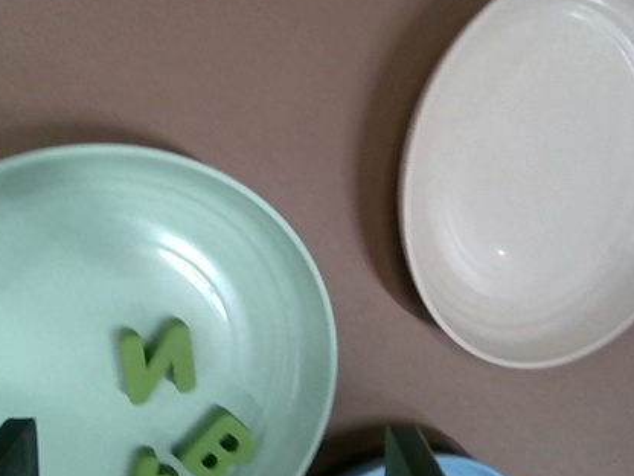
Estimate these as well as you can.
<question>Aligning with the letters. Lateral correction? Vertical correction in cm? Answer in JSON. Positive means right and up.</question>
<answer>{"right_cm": -0.9, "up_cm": -5.8}</answer>
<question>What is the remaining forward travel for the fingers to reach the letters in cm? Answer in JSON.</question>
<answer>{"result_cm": 9.8}</answer>
